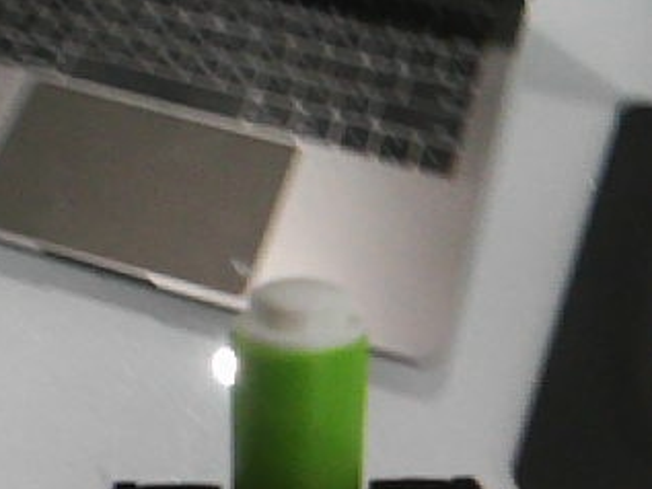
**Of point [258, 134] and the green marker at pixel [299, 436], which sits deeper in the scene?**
Point [258, 134]

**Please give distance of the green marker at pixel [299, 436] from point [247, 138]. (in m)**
About 0.385 m

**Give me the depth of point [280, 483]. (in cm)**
About 10.3 cm

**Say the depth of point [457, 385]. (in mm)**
About 419 mm

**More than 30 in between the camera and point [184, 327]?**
No

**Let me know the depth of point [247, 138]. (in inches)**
About 18.8 in

